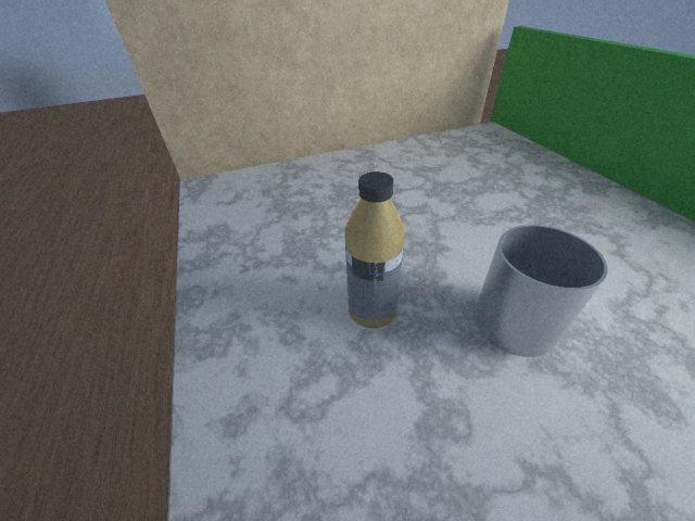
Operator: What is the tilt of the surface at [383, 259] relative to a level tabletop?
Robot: 90 deg
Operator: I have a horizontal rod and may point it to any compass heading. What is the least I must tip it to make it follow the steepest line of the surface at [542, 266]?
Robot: 90 deg
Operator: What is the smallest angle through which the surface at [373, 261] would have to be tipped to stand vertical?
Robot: 0 deg
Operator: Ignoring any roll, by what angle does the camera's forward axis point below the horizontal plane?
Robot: 43 deg
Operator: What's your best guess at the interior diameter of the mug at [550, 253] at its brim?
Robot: 3.3 in
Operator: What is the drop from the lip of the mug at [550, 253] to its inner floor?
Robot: 4.0 in
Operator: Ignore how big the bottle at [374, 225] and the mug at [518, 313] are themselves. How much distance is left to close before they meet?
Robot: 3.5 in
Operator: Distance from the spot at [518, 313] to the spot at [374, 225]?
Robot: 6.3 in
